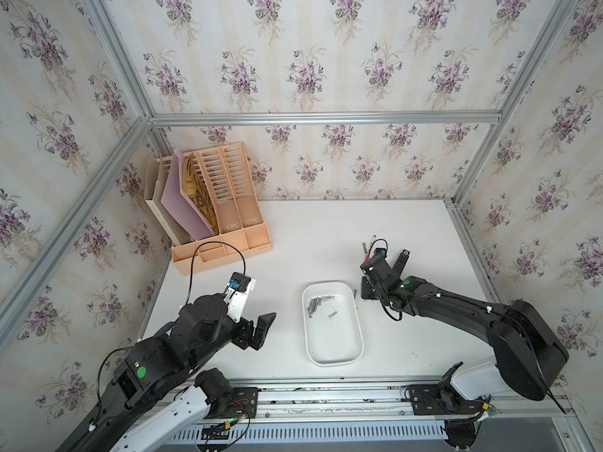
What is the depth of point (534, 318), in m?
0.459
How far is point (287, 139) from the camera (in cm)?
106.8
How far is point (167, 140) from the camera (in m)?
1.037
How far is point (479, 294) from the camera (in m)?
0.959
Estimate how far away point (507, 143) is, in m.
0.982
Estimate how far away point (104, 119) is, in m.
0.782
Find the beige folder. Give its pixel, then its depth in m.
(157, 169), 0.886 m
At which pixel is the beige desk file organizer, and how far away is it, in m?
(221, 179), 1.112 m
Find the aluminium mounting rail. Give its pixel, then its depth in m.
(308, 403), 0.758 m
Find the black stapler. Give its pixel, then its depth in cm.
(398, 267), 98.8 cm
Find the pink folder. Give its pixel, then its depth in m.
(171, 195), 0.839 m
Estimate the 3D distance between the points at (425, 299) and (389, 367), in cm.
34.6
